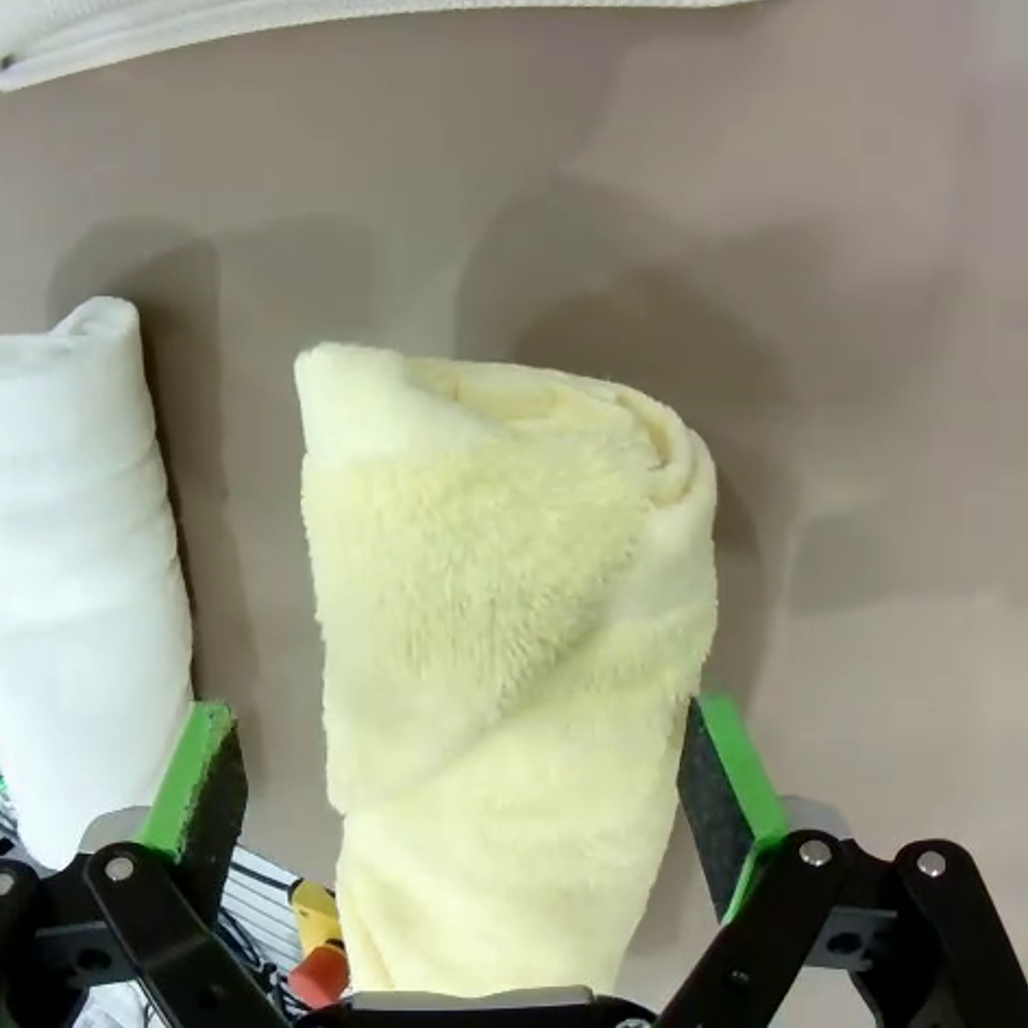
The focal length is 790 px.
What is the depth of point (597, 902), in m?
0.154
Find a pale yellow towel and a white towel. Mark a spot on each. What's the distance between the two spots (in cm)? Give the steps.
Pale yellow towel: pixel (508, 639), depth ~ 12.2 cm
White towel: pixel (51, 549), depth ~ 20.2 cm
Offset in the image plane ~ 12.6 cm
Depth offset = 20.2 - 12.2 = 8.0 cm
Straight-line distance = sqrt(offset in the image plane**2 + depth offset**2) = sqrt(12.6**2 + 8.0**2) = 14.9 cm
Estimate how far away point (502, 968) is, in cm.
15.7
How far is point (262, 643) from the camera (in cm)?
25.8
